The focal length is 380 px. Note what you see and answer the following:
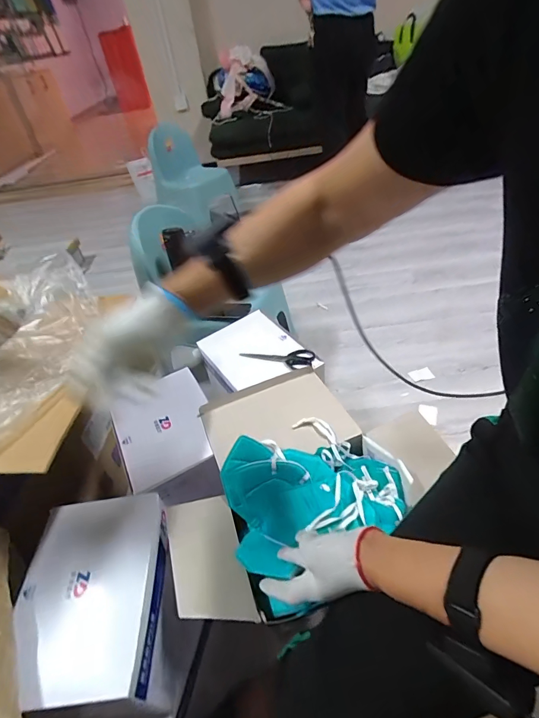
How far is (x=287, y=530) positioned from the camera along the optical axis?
20.03 inches

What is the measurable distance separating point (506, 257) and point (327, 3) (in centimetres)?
251.9

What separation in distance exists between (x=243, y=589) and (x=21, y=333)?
57.4 centimetres

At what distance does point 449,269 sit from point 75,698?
1954mm

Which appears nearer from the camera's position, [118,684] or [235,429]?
[118,684]

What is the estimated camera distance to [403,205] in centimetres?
34.3

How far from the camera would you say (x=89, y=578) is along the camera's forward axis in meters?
0.552

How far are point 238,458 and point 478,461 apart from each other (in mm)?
349

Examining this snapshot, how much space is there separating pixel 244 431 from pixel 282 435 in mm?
80

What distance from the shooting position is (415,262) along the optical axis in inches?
70.61

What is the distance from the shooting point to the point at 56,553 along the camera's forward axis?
585mm

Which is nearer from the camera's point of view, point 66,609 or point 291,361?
point 66,609

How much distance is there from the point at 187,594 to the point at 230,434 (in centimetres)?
31.9

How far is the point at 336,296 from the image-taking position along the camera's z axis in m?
1.674

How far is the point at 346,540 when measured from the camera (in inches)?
15.22

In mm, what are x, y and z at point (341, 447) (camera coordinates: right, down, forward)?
(127, 158, 667)

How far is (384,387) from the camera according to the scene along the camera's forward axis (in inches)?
50.07

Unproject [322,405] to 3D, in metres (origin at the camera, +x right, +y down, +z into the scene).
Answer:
(0.113, 0.100, 0.809)

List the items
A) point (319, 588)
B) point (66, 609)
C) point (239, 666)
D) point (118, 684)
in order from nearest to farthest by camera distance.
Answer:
1. point (319, 588)
2. point (118, 684)
3. point (66, 609)
4. point (239, 666)

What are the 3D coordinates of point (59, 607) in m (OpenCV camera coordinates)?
(-0.296, 0.350, 0.528)

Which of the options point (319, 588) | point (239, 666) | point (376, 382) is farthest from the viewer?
point (376, 382)

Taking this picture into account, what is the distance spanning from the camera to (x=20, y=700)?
45.3 cm
